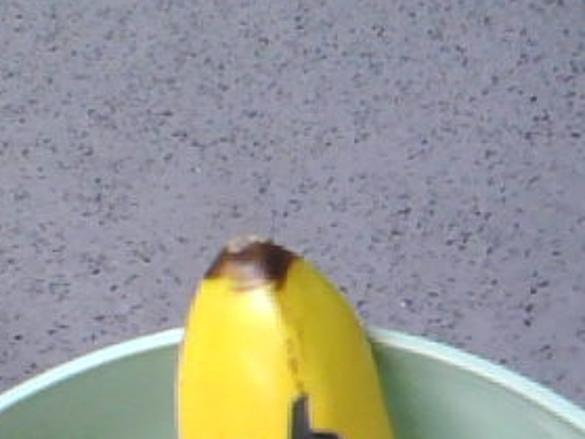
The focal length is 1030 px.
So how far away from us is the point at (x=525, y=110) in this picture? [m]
around 0.373 m
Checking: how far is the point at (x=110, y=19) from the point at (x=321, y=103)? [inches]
around 4.5 in
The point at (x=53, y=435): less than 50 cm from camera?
yes
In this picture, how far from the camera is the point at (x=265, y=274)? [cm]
around 18.8 cm
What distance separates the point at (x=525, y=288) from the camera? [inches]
around 12.9 in
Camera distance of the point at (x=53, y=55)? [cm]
around 44.3 cm
